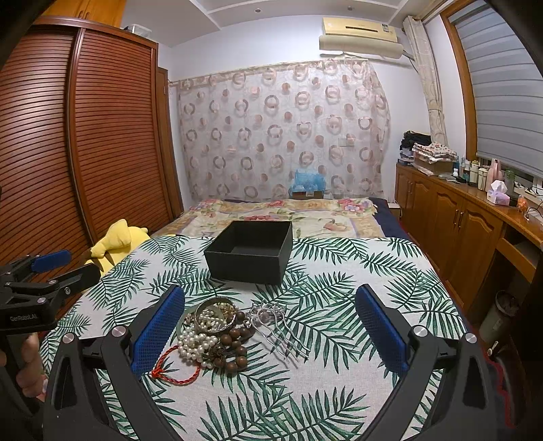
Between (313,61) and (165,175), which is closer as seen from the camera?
(165,175)

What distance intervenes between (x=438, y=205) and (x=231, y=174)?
204.6 cm

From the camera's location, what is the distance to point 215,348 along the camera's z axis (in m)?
0.204

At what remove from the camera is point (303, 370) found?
189 mm

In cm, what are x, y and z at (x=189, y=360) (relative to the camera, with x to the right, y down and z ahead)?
(-9.8, 16.0, 20.6)

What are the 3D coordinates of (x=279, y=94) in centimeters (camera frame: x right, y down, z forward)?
(9.5, -138.6, 183.4)

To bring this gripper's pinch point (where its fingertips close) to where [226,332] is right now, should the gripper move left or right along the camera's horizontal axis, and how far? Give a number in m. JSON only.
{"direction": "left", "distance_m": 0.054}

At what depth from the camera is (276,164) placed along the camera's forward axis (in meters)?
2.148

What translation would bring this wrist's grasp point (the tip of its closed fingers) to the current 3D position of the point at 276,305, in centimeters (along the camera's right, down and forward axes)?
(0.8, 7.3, 15.7)

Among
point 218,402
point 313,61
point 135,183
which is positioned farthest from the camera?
point 313,61

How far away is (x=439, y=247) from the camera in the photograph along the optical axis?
1170 millimetres

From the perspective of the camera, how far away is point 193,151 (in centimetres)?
220.3

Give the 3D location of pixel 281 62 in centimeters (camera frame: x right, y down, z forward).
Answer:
(12.2, -175.0, 167.8)

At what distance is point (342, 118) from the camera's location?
182.3 centimetres

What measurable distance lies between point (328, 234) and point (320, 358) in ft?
2.990

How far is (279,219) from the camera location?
4.331ft

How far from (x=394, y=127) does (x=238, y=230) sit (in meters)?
2.189

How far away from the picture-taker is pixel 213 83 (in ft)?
6.073

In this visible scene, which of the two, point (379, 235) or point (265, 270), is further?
point (379, 235)

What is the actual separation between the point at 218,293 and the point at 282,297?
10.3 cm

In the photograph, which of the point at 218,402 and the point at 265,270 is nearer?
the point at 218,402

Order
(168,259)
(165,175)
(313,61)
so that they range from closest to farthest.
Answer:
1. (168,259)
2. (165,175)
3. (313,61)

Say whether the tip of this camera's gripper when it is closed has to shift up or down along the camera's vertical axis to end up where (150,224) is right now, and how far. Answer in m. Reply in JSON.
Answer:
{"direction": "up", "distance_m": 0.067}

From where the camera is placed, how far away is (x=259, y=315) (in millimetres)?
269

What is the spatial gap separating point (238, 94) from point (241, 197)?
3.845ft

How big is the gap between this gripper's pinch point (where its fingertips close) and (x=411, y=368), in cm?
9.6

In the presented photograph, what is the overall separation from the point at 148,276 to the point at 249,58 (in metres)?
2.351
